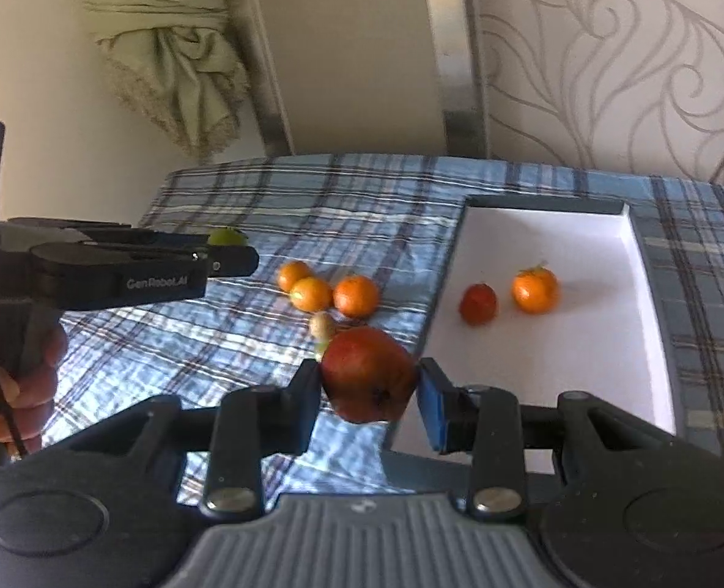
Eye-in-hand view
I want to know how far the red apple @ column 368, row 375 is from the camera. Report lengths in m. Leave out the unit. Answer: 0.134
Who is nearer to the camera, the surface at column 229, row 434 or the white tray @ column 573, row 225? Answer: surface at column 229, row 434
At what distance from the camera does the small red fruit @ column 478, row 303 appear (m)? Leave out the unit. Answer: 0.343
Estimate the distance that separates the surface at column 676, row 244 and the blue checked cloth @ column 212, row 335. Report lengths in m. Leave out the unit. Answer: 0.470
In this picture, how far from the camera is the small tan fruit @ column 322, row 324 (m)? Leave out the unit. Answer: 0.373
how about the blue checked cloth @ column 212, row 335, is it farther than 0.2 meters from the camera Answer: Yes
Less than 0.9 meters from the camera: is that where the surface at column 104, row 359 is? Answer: Yes
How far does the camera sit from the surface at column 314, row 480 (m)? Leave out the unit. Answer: 0.270
